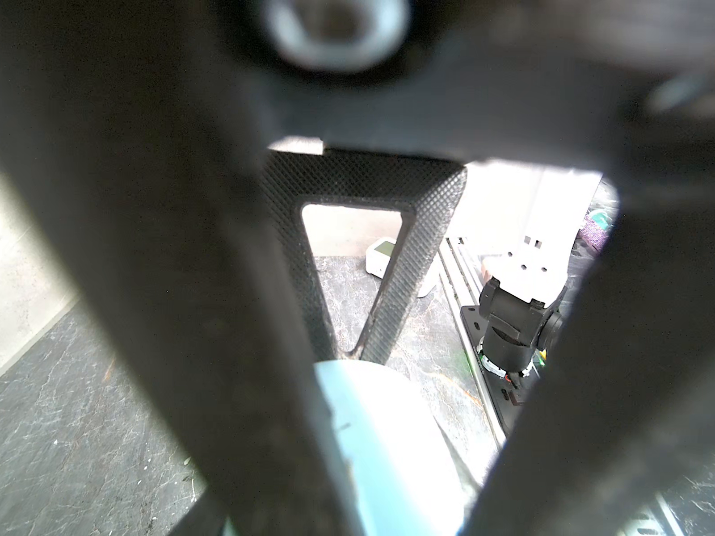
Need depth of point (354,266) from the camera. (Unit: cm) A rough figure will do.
63

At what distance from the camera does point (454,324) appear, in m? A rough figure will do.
0.51

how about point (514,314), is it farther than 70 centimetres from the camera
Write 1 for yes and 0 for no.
0

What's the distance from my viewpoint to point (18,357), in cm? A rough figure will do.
46

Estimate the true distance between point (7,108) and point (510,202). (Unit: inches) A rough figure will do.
29

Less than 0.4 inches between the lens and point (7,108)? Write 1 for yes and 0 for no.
0

